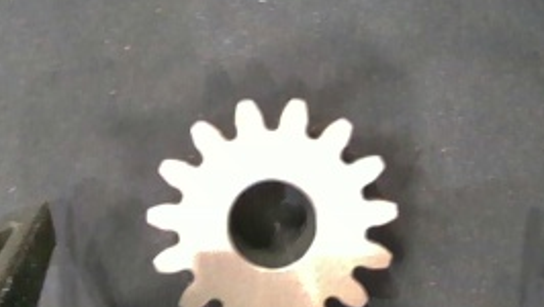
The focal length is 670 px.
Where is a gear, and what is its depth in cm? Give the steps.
Location: (270, 285)
Edges: (154, 227), (393, 218)
Apparent size = sqrt((393 - 154)^2 + (227 - 218)^2) = 239 px
True size: about 4.0 cm
Depth = focal length * true size / apparent size = 670 * 4.0 / 239 = 11.2 cm
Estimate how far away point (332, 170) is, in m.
0.11
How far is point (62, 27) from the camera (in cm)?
13.1
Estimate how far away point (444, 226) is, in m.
0.14
